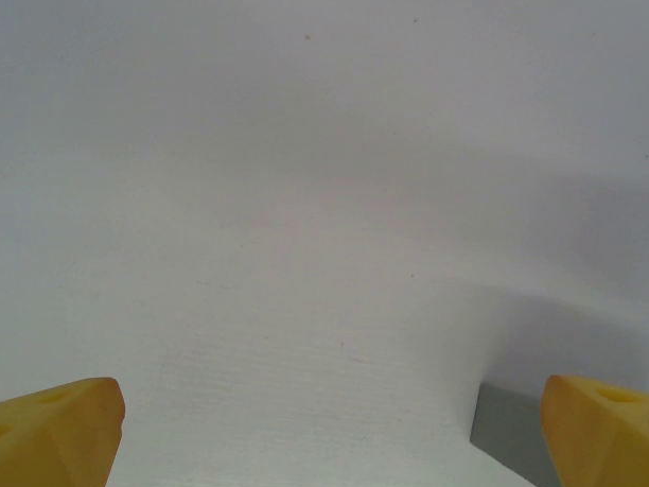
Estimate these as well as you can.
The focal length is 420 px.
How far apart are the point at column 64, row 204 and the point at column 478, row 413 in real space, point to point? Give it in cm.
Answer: 28.9
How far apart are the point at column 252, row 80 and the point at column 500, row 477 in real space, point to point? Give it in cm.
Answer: 31.1
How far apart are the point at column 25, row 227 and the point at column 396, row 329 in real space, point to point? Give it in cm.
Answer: 22.5
